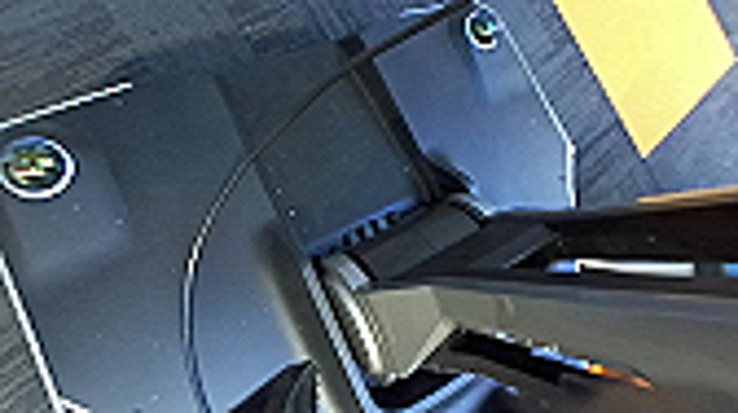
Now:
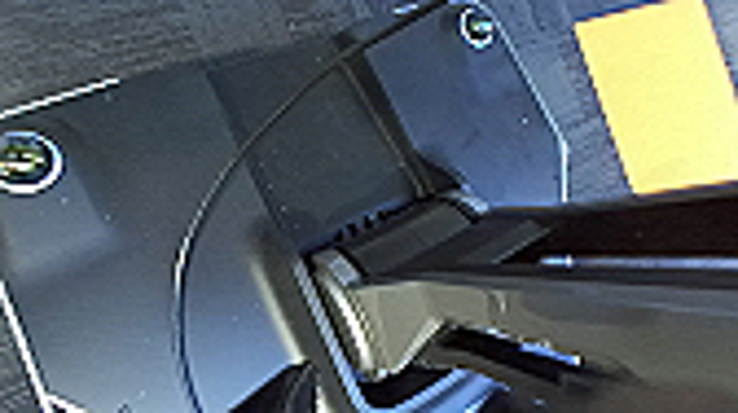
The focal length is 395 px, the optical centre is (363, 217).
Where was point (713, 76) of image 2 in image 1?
out of view
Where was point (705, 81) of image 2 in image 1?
out of view
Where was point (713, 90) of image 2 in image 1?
out of view
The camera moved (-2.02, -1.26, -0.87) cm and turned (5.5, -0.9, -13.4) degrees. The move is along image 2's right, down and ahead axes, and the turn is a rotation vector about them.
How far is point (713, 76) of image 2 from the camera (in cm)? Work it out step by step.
Same point in image 1: out of view, so can't triangulate
Depth ≈ 111.6 cm
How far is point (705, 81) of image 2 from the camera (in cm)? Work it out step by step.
Same point in image 1: out of view, so can't triangulate
Depth ≈ 110.4 cm
